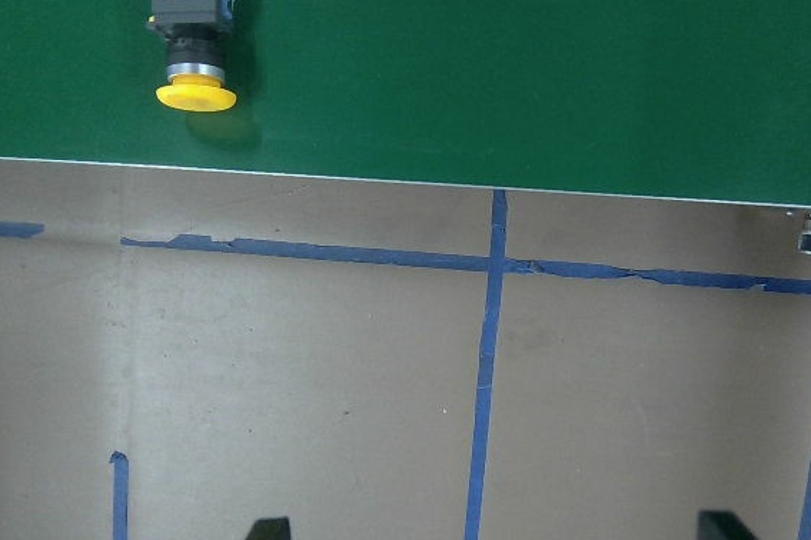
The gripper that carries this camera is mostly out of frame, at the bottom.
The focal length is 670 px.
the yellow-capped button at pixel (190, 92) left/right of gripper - Left
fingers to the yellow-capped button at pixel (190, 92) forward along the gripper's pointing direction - 19.4 cm
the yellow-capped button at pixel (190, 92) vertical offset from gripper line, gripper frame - Up by 13.7 cm
